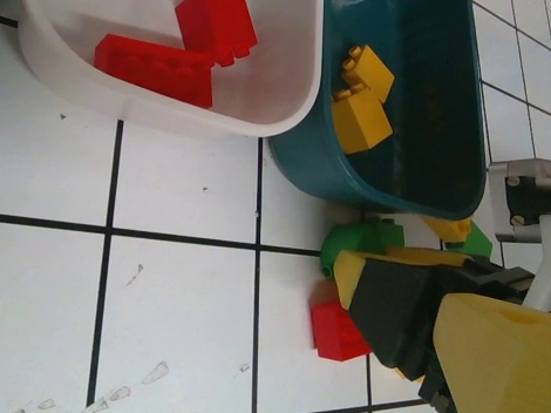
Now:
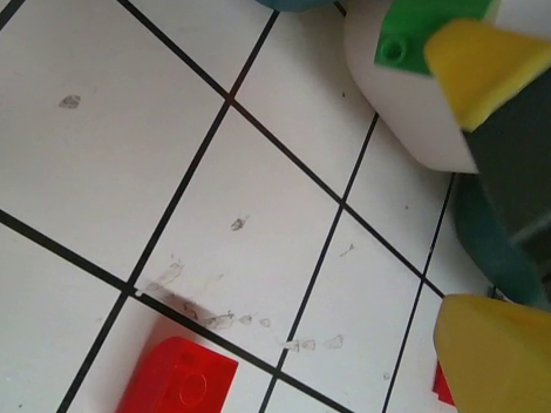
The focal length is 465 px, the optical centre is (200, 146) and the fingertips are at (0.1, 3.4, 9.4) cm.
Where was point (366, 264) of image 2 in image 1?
[168, 274]
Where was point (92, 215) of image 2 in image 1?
out of view
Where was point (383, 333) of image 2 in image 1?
[224, 325]
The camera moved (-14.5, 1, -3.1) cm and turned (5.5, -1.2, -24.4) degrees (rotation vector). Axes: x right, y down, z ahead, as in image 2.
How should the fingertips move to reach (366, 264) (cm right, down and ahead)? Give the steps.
Same point in image 1: (168, 274)
Lens distortion: small
Without the rotation = (168, 274) rotated by (-5.5, 1.2, 24.4) degrees = (116, 298)
Parallax in x = 116 − 366 = -250 px
Pixels from centre = 116 − 200 = -84 px
Depth = (focal length × move right − pixels from centre × move ahead) ÷ parallax = (465 × (-14.5) − (-84) × (-3.1)) ÷ (-250) = (-6742.5 − 260.4) ÷ (-250) = -7002.9 ÷ (-250) = 28.0 cm
Right of the camera = (x − centre x) × depth ÷ focal length = (366 − 200) × 28.0 ÷ 465 = 10.0 cm
Down from the camera = (y − centre y) × depth ÷ focal length = (264 − 146) × 28.0 ÷ 465 = 7.1 cm
From the fingertips = (right, down, depth) − fingertips = (10.0, 7.1, 28.0) − (0.1, 3.4, 9.4) = (9.9, 3.7, 18.6) cm
Would closing now pinch that exact spot? no
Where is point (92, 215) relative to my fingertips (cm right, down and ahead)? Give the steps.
Same point in image 1: out of view, so can't triangulate
Depth by eye ≈ 18.5 cm
Right of the camera = (x − centre x) × depth ÷ focal length = (92 − 200) × 18.5 ÷ 465 = -4.3 cm
Down from the camera = (y − centre y) × depth ÷ focal length = (215 − 146) × 18.5 ÷ 465 = 2.7 cm
From the fingertips = (right, down, depth) − fingertips = (-4.3, 2.7, 18.5) − (0.1, 3.4, 9.4) = (-4.4, -0.7, 9.1) cm
Would closing now pinch that exact spot? no
